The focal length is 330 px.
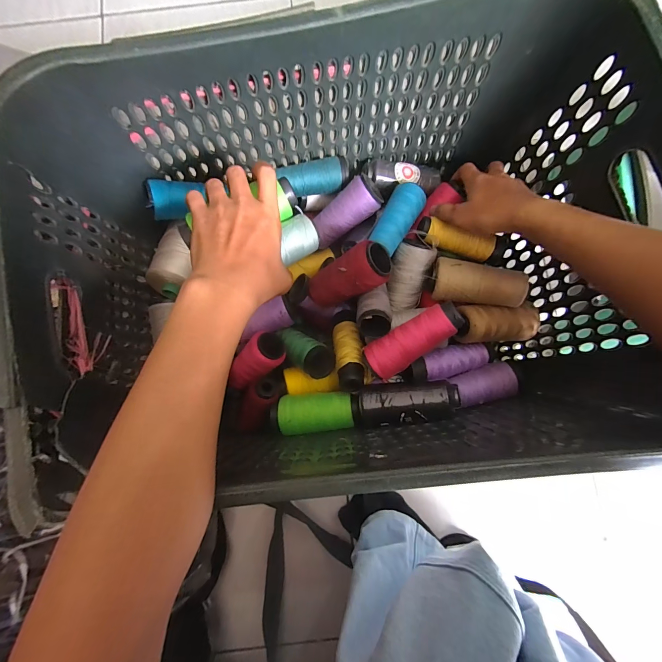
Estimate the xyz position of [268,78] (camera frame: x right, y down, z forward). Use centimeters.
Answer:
(-6.3, -25.6, 33.0)

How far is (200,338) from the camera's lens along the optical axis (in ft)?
0.74

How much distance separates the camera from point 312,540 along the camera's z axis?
1.685 ft

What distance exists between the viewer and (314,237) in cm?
33.7

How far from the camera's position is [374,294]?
1.322ft

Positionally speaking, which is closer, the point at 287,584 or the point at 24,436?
the point at 24,436

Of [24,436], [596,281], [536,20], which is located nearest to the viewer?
[24,436]

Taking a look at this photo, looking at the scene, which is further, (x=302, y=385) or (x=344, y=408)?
(x=302, y=385)

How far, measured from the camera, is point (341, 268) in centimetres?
37.9

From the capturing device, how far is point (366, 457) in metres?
0.27

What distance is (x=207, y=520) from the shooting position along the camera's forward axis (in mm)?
206

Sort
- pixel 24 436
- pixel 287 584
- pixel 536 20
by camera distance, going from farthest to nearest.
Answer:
pixel 287 584, pixel 536 20, pixel 24 436

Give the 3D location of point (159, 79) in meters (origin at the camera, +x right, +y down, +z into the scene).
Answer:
(-0.159, -0.235, 0.304)

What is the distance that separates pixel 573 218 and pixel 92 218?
466mm

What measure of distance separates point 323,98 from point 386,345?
28.4 cm

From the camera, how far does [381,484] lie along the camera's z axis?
0.755 feet

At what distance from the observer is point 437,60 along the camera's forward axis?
13.23 inches

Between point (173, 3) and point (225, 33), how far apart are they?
0.62 meters

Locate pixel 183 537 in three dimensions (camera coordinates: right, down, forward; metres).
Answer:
(-0.084, 0.117, 0.186)

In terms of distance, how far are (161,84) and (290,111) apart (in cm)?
13.0

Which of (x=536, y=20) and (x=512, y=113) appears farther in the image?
(x=512, y=113)

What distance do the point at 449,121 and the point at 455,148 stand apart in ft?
0.16

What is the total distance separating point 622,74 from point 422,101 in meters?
0.18
